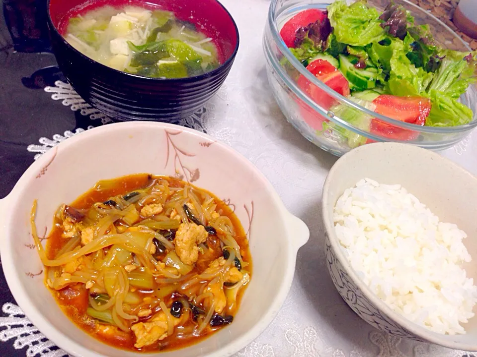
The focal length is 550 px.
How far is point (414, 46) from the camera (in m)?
0.437
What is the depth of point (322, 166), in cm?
38.1
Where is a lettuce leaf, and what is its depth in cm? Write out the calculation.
Pixel: (406, 74)
Edge pixels: (391, 43), (416, 94)
Size in pixels = sqrt((416 - 391)**2 + (94 - 43)**2) = 57 px
Physical size ~ 4.2 cm
Distance from the camera = focal length * physical size / size in pixels = 550 * 4.2 / 57 = 40.5 cm
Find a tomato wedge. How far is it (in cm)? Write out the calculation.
Pixel: (318, 93)
Edge pixels: (310, 126), (330, 63)
Size in pixels = sqrt((330 - 310)**2 + (126 - 63)**2) = 66 px
Physical size ~ 4.4 cm
Distance from the camera = focal length * physical size / size in pixels = 550 * 4.4 / 66 = 36.7 cm
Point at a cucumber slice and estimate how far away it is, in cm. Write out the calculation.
Pixel: (357, 75)
Edge pixels: (339, 62), (374, 87)
Size in pixels = sqrt((374 - 339)**2 + (87 - 62)**2) = 43 px
Physical size ~ 3.1 cm
Distance from the camera = focal length * physical size / size in pixels = 550 * 3.1 / 43 = 39.7 cm
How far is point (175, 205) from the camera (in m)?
0.312
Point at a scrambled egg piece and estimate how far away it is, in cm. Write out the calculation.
Pixel: (152, 330)
Edge pixels: (134, 344), (175, 317)
Size in pixels = sqrt((175 - 134)**2 + (344 - 317)**2) = 49 px
Physical size ~ 2.4 cm
Distance from the camera = focal length * physical size / size in pixels = 550 * 2.4 / 49 = 26.9 cm
